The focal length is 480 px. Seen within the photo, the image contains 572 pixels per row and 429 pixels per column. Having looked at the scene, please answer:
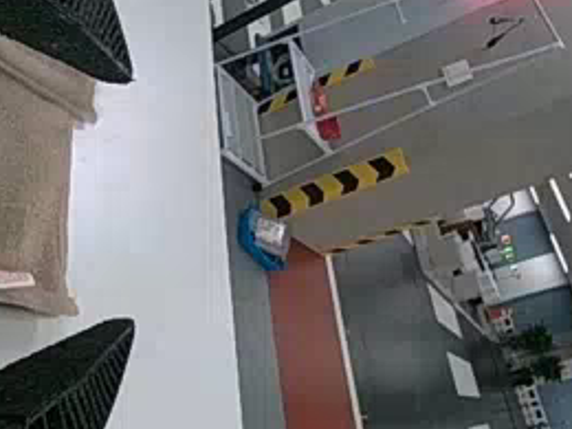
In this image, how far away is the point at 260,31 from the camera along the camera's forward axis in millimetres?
3344

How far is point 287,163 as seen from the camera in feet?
8.299

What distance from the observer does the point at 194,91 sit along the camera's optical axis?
58.4 centimetres

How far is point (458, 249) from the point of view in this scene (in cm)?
664.9

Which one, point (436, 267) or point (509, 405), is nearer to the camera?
point (436, 267)

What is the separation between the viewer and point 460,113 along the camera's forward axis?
7.078 ft

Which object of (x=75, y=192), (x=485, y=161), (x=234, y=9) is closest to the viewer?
(x=75, y=192)

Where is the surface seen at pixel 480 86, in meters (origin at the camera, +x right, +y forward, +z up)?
(0.913, 2.150, 0.598)

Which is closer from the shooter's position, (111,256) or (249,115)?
(111,256)

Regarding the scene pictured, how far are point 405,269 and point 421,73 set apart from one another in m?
3.614

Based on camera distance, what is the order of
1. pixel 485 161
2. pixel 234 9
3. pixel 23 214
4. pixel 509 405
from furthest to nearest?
1. pixel 509 405
2. pixel 234 9
3. pixel 485 161
4. pixel 23 214

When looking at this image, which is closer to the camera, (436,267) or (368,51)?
(368,51)

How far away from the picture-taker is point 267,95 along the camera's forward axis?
2.862 meters

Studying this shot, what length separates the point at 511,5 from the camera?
221.9 centimetres

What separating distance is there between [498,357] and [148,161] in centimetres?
1342.7

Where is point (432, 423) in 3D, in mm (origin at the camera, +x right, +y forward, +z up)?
(1360, 4380, -1934)

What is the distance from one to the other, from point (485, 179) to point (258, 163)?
3.970ft

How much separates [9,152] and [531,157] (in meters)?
2.485

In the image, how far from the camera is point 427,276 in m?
6.705

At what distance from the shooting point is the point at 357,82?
2.530 m

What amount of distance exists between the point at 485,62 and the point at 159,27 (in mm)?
2025

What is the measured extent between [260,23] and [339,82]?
3.802 feet

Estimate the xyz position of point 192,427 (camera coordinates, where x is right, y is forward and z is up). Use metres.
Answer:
(-0.074, 0.393, -0.170)
